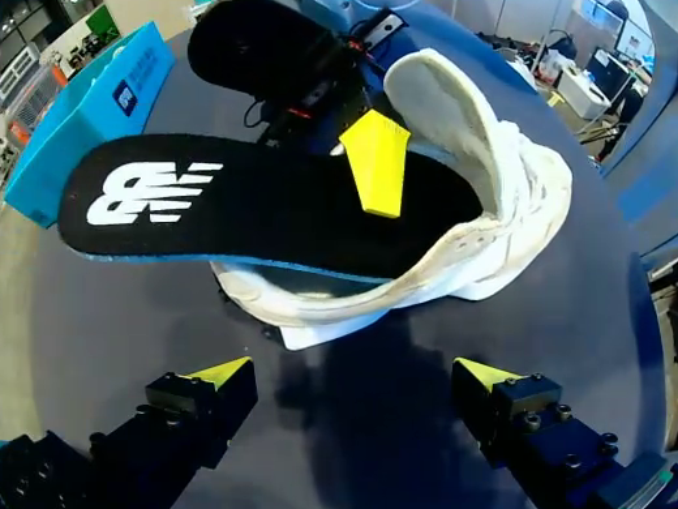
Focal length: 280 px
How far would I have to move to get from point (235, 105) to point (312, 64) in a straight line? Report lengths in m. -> 0.258 meters.
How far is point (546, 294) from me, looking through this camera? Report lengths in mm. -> 196 millimeters.
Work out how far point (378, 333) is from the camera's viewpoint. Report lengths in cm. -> 20.3 centimeters.
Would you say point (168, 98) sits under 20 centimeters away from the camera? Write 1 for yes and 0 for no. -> 0
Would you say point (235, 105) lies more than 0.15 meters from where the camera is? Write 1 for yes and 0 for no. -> 1
